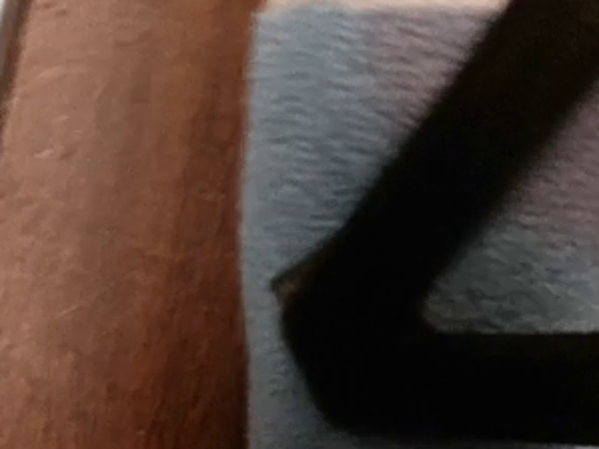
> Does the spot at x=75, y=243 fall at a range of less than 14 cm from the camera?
yes
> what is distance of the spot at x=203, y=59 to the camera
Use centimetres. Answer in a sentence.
The spot at x=203, y=59 appears at a camera distance of 9.8 cm.
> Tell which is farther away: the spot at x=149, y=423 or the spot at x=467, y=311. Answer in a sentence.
Between the spot at x=149, y=423 and the spot at x=467, y=311, the greater distance from the camera belongs to the spot at x=149, y=423.
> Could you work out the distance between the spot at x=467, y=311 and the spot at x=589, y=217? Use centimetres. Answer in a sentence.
Going straight from the spot at x=467, y=311 to the spot at x=589, y=217 covers 1.9 cm.
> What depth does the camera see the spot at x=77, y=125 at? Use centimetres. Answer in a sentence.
The z-distance from the camera to the spot at x=77, y=125 is 9.6 cm.
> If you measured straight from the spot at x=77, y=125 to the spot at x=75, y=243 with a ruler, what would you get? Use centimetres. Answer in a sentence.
The distance separating the spot at x=77, y=125 and the spot at x=75, y=243 is roughly 1.7 cm.
